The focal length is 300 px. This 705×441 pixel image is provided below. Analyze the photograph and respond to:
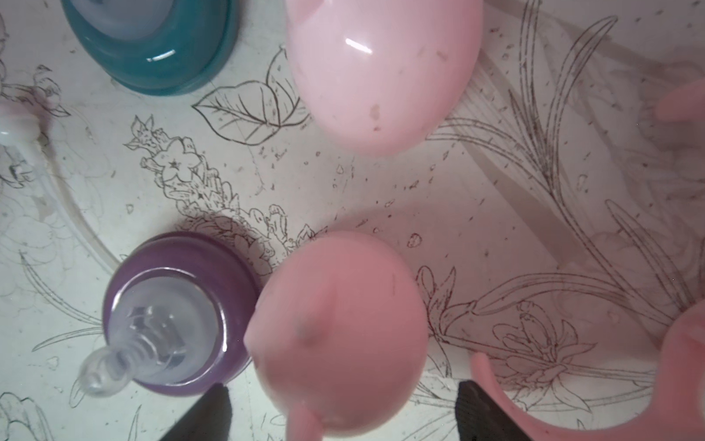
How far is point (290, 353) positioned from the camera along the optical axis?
0.086 metres

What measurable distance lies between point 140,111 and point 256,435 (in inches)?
6.09

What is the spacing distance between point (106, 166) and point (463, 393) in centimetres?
17.5

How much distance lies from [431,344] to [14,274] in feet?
0.695

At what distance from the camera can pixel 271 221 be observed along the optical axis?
0.440ft

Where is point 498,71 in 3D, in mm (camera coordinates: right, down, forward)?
(59, -56, 124)

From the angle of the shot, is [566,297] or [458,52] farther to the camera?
[566,297]

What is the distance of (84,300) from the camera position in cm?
14.3

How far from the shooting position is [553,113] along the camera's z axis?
0.124m

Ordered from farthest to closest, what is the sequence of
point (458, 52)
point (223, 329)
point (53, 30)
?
point (53, 30)
point (223, 329)
point (458, 52)

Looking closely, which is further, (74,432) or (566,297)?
(74,432)

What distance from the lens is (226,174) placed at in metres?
0.134

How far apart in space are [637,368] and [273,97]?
0.189m

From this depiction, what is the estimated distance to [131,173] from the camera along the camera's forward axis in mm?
137

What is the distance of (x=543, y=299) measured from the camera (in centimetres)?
12.8

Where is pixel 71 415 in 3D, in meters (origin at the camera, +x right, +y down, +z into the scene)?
(-0.150, 0.097, 0.148)

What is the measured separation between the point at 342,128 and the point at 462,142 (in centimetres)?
5.5

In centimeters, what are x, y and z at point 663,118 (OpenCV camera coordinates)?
(12.0, -3.7, 12.1)

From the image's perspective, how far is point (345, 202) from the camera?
131mm

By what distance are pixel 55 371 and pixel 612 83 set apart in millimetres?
287

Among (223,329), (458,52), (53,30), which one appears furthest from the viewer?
(53,30)

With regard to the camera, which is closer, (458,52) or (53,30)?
(458,52)

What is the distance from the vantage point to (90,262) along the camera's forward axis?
0.465 ft
